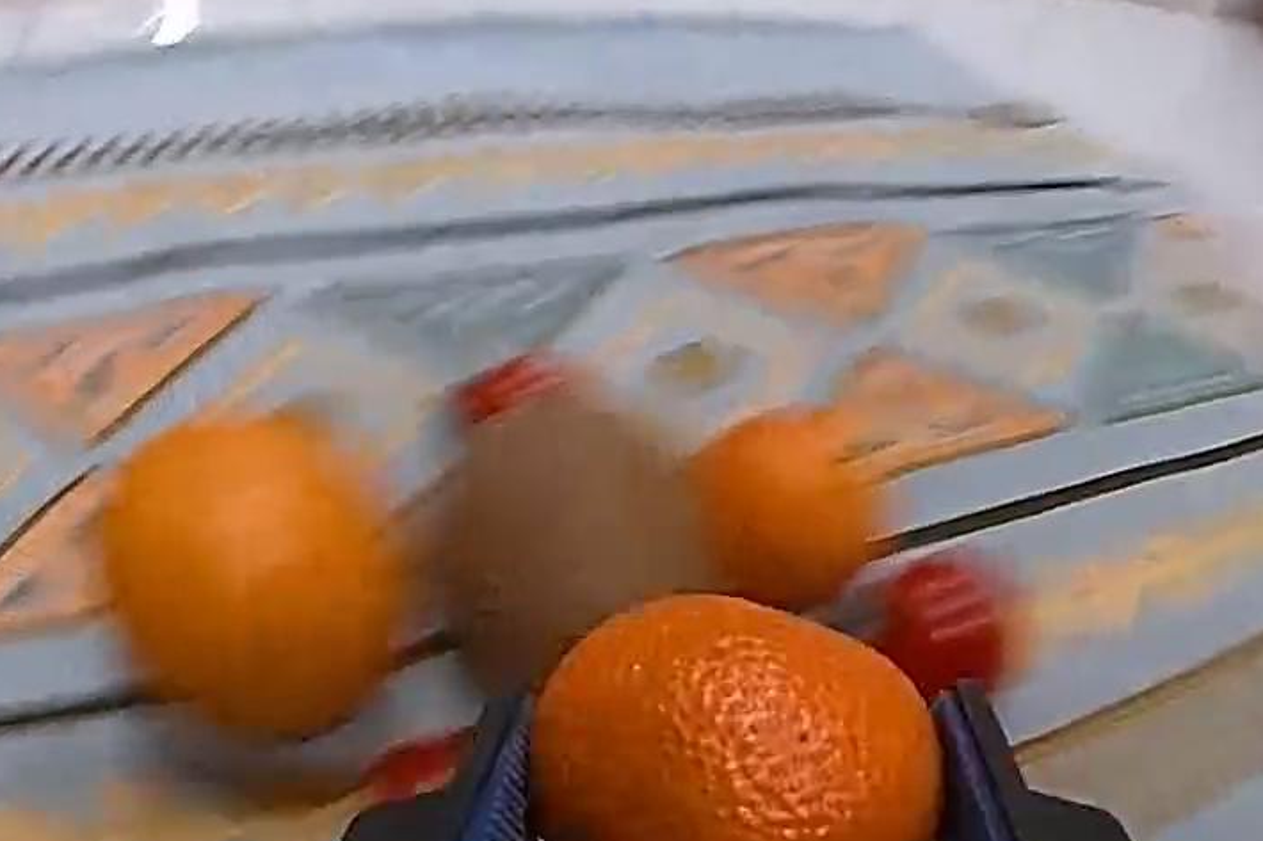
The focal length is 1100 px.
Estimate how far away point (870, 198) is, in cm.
35.4
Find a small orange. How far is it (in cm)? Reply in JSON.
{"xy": [733, 767], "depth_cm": 9.7}
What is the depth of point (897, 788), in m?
0.10
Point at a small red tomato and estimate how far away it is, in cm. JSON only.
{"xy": [941, 616], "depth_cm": 20.6}
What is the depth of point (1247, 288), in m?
0.38
